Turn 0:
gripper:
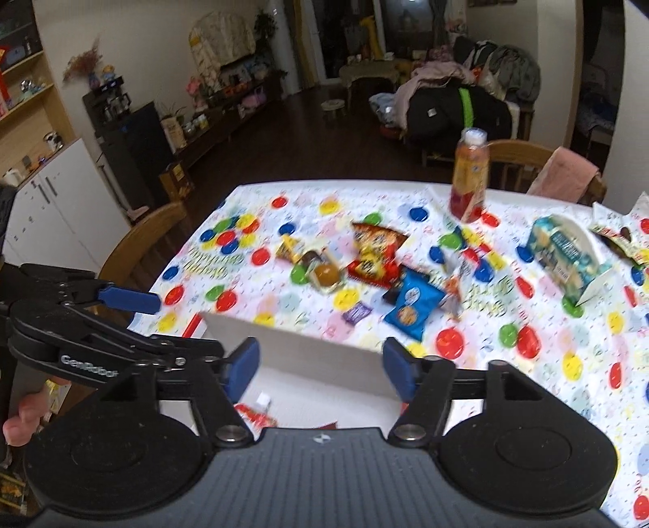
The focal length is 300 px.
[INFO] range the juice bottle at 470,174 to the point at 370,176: 65.1 in
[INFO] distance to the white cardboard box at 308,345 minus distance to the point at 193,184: -82.5 in
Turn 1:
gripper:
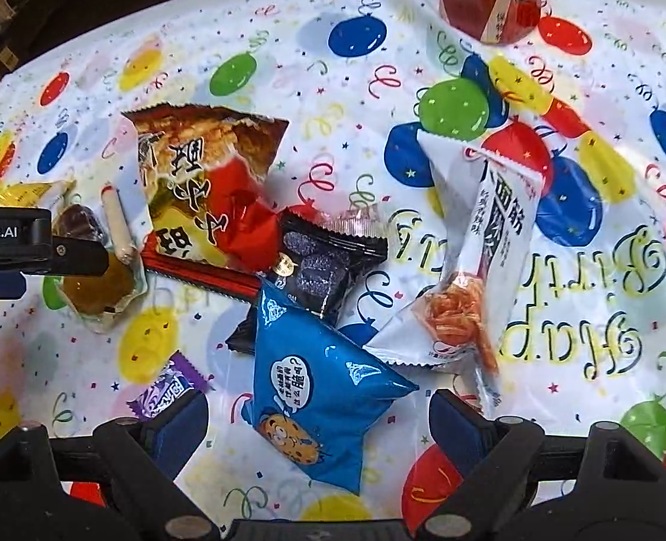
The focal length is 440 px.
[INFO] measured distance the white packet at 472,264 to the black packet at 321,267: 2.7 in
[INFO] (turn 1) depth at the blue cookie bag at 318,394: 5.9 in
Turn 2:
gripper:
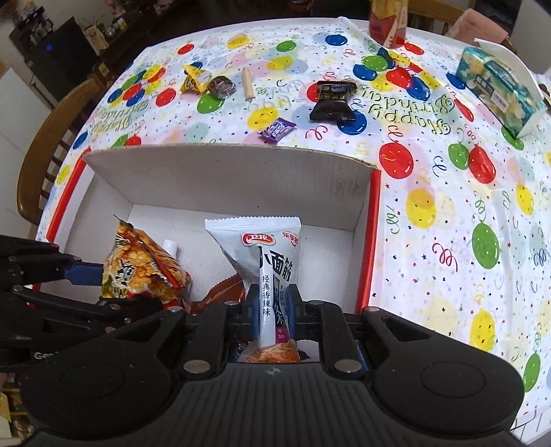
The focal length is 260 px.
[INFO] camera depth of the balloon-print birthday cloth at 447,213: 9.2 in
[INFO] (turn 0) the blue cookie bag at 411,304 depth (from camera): 15.8 in
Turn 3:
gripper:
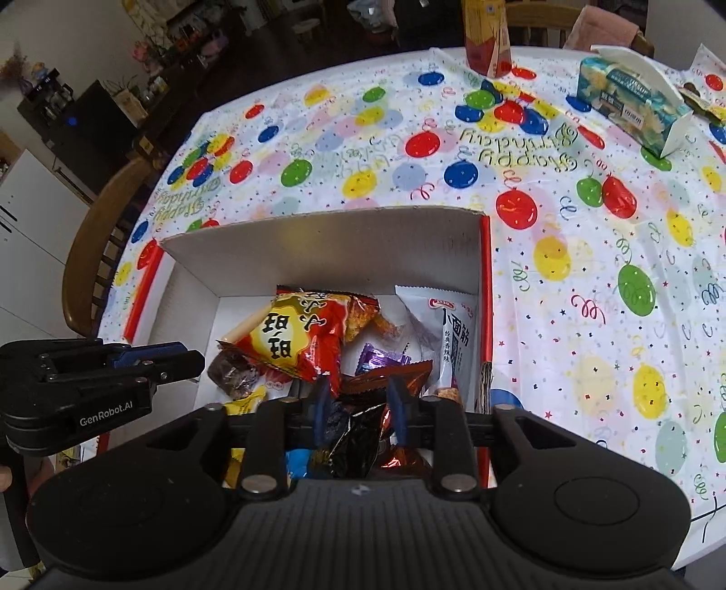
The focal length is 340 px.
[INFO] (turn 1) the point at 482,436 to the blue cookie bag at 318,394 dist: 2.7 in
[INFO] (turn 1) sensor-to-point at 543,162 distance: 8.7 in
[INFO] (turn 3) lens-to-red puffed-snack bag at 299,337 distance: 9.1 in
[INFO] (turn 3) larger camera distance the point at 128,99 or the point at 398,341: the point at 128,99
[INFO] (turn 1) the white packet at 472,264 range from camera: 6.2 in
